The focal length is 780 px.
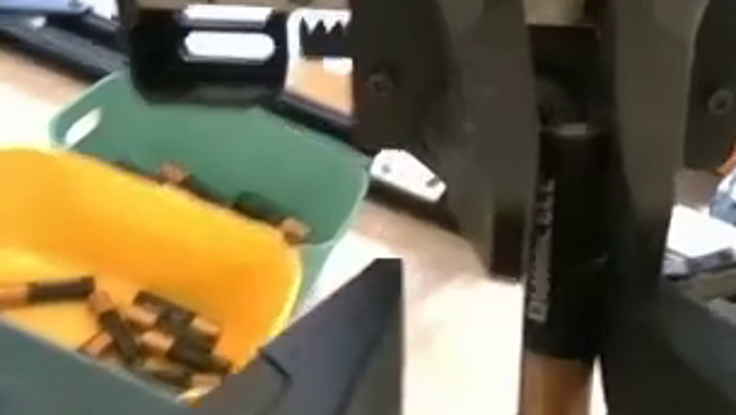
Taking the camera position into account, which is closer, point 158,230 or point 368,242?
point 158,230

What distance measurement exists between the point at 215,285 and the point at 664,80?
310mm

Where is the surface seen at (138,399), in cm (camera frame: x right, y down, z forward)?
(-8.0, 6.7, 28.3)

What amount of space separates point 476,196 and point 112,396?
21.4 cm

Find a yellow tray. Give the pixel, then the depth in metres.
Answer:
[90, 261], 0.389 metres

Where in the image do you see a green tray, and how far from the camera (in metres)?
[269,177], 0.464 metres

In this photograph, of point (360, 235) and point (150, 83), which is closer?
point (150, 83)

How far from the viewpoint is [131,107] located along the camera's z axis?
0.453 metres

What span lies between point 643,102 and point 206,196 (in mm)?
384

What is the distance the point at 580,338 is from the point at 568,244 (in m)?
0.013

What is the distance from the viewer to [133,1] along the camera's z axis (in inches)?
6.44

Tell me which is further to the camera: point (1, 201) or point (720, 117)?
point (1, 201)

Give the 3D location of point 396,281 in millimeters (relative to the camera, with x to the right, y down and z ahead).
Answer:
(4, 9, 99)

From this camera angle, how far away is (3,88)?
1.631ft

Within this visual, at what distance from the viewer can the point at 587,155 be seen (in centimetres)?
9.6

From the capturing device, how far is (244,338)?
382 mm

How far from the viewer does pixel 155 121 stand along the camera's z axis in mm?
462

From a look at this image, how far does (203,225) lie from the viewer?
0.373 meters

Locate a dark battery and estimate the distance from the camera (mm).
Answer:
(558,285), 98 mm

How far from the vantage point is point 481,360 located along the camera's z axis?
0.437 m
